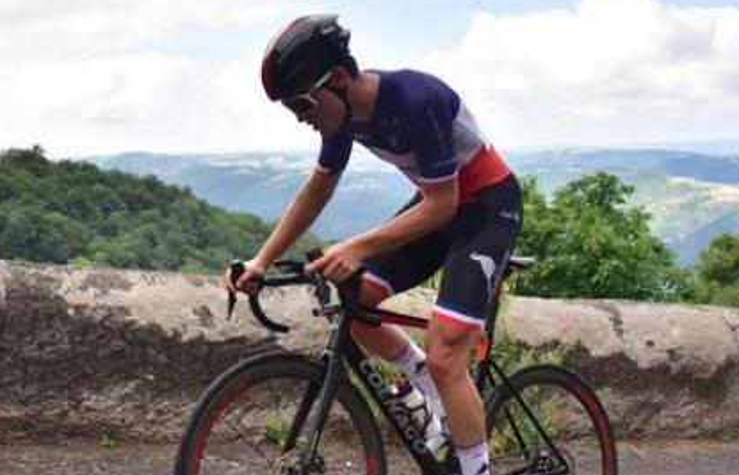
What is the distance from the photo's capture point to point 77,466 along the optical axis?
14.5ft

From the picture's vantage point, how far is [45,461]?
14.5 ft

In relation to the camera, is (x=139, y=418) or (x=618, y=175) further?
(x=618, y=175)

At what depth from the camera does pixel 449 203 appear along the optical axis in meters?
3.43

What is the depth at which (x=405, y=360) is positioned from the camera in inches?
150

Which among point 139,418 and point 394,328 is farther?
point 139,418

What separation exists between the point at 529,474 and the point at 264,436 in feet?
3.39

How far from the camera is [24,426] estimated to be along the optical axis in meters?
4.52

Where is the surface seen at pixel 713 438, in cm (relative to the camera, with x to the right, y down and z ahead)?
(192, 113, 621)

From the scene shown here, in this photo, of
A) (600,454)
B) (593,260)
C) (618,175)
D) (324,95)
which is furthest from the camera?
(618,175)

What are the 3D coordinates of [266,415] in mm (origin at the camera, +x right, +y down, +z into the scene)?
(-337, 579, 3493)

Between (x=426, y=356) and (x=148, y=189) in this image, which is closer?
(x=426, y=356)

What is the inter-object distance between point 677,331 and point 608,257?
37.7 ft

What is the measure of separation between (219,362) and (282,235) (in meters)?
1.41

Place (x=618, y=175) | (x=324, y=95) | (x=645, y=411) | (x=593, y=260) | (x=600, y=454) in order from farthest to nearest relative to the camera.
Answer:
(x=618, y=175) > (x=593, y=260) > (x=645, y=411) > (x=600, y=454) > (x=324, y=95)

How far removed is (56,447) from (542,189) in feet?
55.5

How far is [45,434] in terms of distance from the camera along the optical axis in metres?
4.56

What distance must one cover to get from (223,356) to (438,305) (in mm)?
1630

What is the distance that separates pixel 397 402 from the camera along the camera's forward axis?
372 cm

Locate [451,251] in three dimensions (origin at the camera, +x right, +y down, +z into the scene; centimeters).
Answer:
(27, 5, 365)

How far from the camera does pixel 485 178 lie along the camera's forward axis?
12.1 ft

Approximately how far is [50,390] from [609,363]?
294 centimetres

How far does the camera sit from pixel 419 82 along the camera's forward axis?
135 inches
